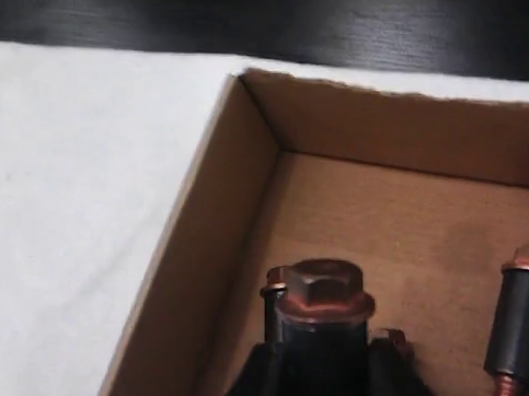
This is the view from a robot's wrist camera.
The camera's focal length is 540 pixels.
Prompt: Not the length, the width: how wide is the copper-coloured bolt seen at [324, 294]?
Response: For the copper-coloured bolt seen at [324, 294], the width is 15 mm.

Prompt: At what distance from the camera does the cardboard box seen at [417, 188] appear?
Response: Measured from the camera, the cardboard box seen at [417, 188] is 228 mm away.

